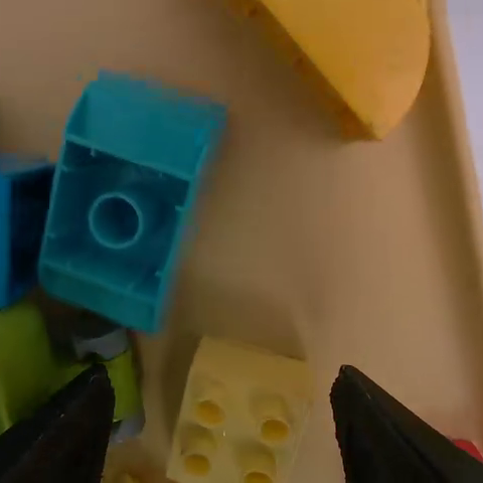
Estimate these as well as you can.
1. Sideways move to line up with the teal block at column 125, row 196, please. Report lengths in mm.
22 mm to the left
2. Teleop question: on the wrist feed, do I drive up or down to aim at the teal block at column 125, row 196?
Up
3. In the eye-in-hand camera, how far vertically is the pale yellow studded block at column 235, row 418 from the gripper's approach line, in mm?
11 mm down
